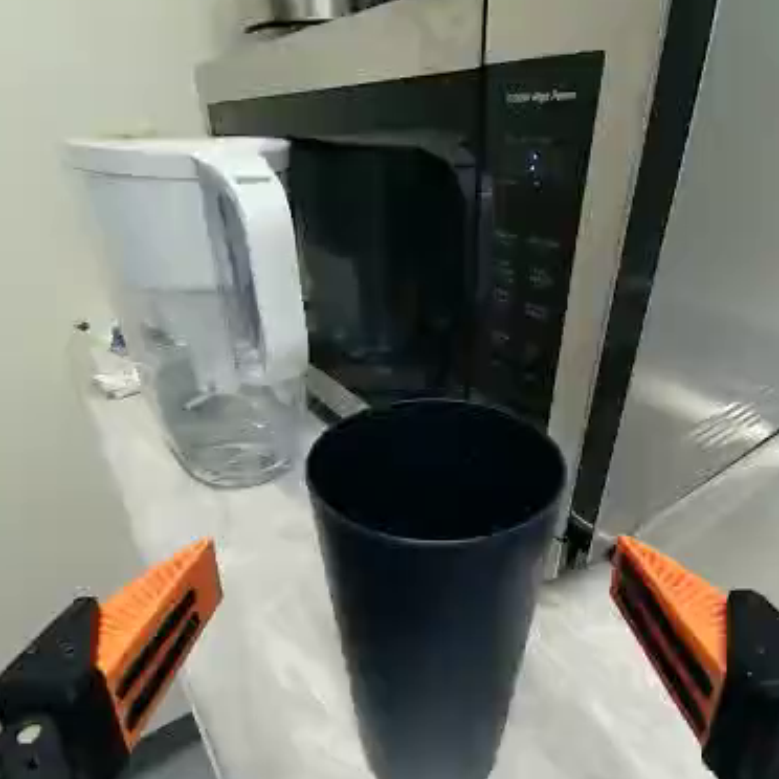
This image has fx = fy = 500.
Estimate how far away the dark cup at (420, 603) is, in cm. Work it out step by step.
Real size ≈ 7.1 cm
Opposite edges: (337, 621), (540, 579)
Apparent size = sqrt((540 - 337)^2 + (621 - 579)^2) = 207 px
Depth = focal length * real size / apparent size = 500 * 7.1 / 207 = 17.1 cm
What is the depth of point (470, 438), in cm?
21.0
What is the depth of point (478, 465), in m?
0.213
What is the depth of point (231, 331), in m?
0.346
